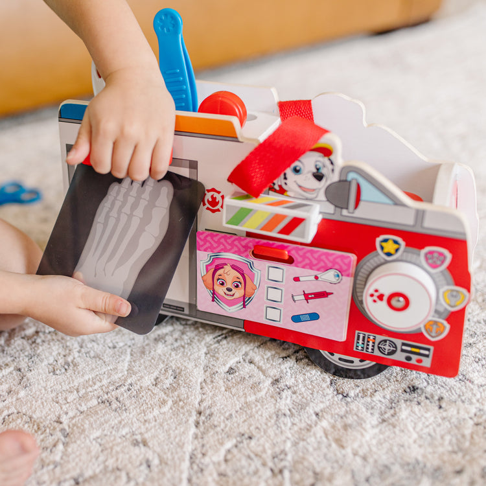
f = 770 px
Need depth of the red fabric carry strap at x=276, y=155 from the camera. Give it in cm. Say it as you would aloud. Fifty-two centimetres.
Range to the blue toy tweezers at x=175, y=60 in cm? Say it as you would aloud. Fifty-seven centimetres.
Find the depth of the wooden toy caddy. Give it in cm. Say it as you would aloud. Fifty-three centimetres.
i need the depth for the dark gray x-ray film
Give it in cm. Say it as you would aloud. Fifty-eight centimetres.
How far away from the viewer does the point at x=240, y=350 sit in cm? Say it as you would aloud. Fifty-nine centimetres.
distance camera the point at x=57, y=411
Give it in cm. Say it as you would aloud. Fifty-three centimetres.
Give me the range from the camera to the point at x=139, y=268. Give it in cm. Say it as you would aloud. Fifty-seven centimetres.
